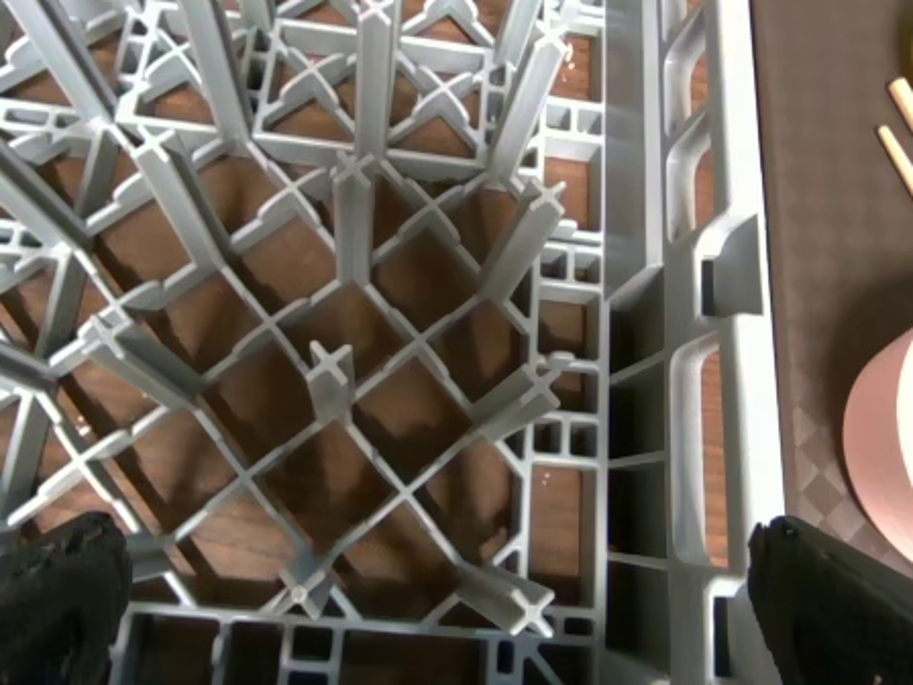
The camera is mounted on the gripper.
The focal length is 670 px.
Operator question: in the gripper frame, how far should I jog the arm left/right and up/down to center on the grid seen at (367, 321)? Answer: left by 2.5 centimetres / down by 4.1 centimetres
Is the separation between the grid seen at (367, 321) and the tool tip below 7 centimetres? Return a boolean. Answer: false
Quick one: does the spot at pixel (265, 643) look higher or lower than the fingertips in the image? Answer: lower
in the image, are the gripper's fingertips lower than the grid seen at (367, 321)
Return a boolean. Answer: true
